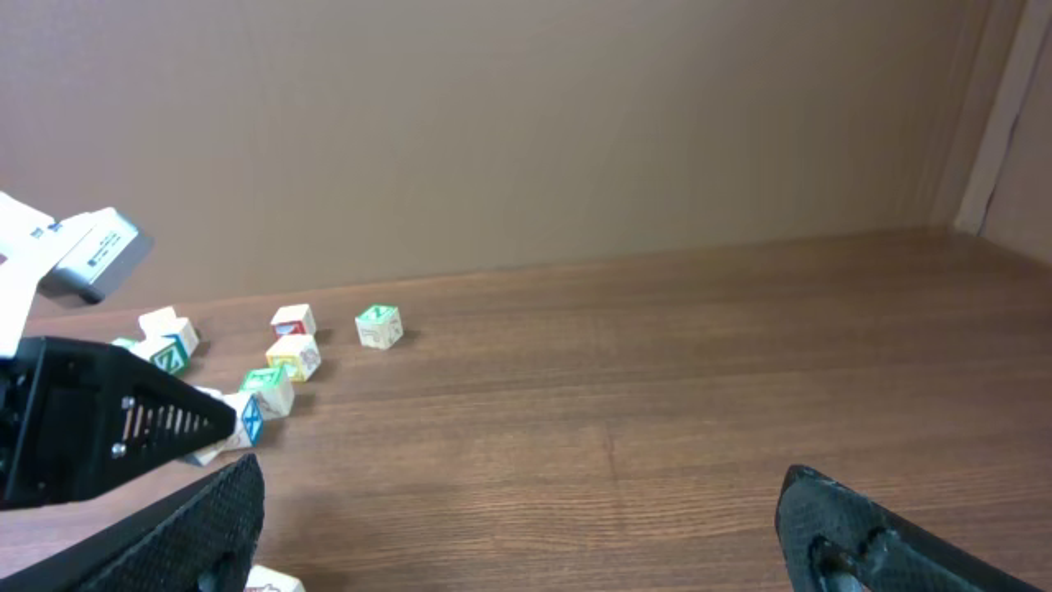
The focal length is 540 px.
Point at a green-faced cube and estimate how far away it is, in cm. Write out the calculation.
Location: (378, 321)
Opposite edges: (374, 304), (385, 349)
Span in pixels = sqrt((385 - 374)**2 + (349 - 304)**2) = 46 px
Actual span ~ 4.3 cm
Depth = focal length * actual span / span in pixels = 540 * 4.3 / 46 = 50.5 cm
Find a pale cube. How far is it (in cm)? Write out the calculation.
Location: (293, 354)
Opposite edges: (278, 340), (313, 371)
Span in pixels = sqrt((313 - 278)**2 + (371 - 340)**2) = 47 px
Actual span ~ 3.9 cm
Depth = focal length * actual span / span in pixels = 540 * 3.9 / 47 = 44.8 cm
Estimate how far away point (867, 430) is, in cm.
35.0
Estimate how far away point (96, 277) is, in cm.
23.7
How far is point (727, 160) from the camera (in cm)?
59.6
